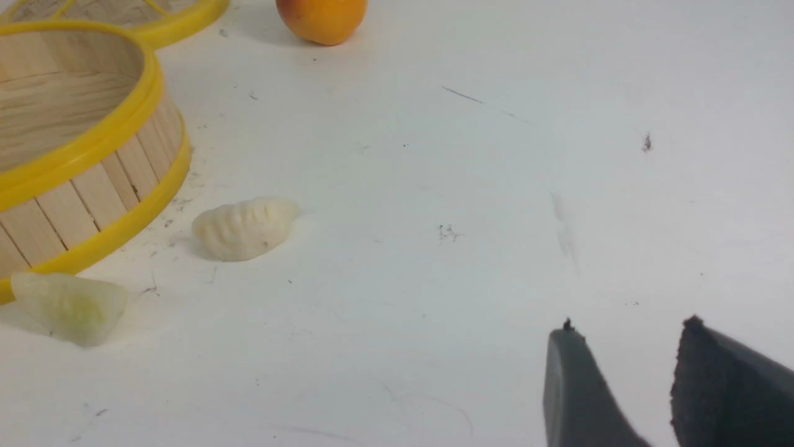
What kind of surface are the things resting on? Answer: A scuffed white tabletop
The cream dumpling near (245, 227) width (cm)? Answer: Approx. 3 centimeters.
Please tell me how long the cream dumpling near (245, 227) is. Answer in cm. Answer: Approx. 5 centimeters.
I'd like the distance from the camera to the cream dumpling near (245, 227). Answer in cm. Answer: Approx. 31 centimeters.
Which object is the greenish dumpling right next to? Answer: The greenish dumpling is right next to the round steamer basket with yellow rims.
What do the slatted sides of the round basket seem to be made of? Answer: They seem to be made of wood or bamboo.
